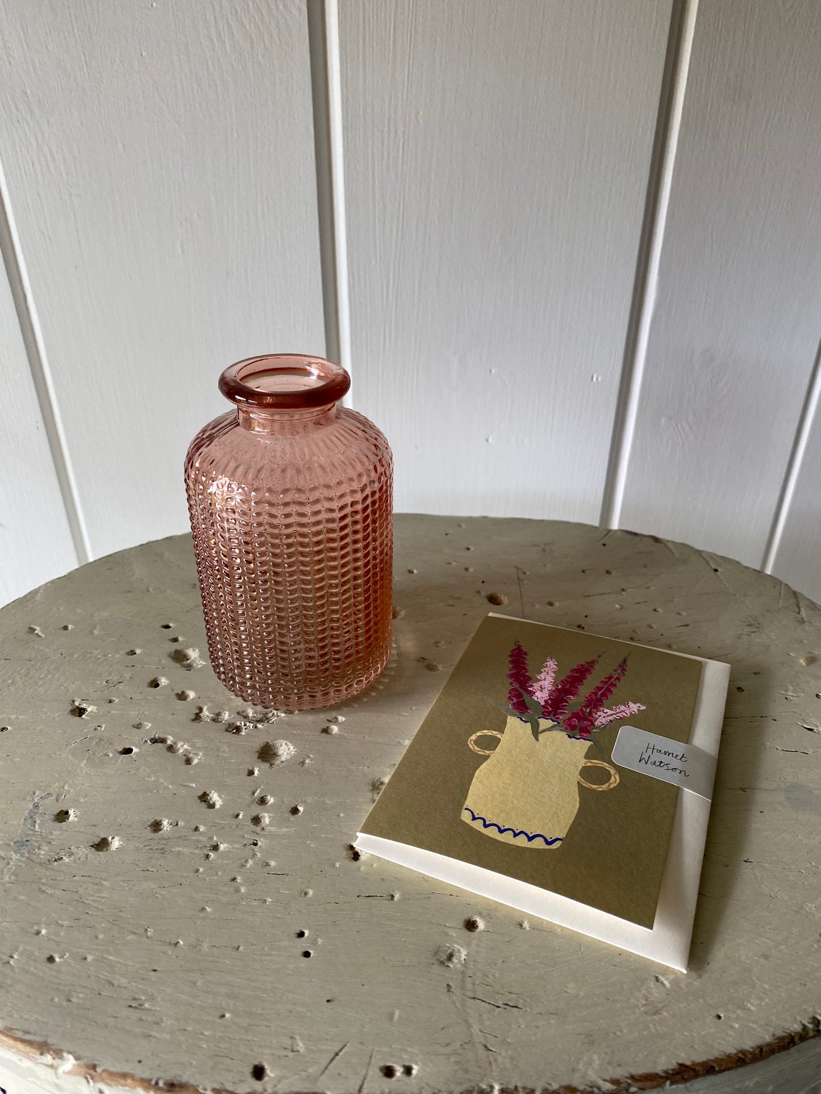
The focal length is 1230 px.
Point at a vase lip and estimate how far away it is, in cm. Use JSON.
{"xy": [283, 382], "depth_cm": 47.1}
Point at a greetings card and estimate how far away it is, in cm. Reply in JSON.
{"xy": [564, 782], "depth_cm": 44.0}
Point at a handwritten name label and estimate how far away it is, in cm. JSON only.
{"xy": [666, 759], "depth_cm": 45.2}
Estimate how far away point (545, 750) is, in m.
0.454
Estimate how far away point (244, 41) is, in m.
0.559
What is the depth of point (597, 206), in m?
0.596
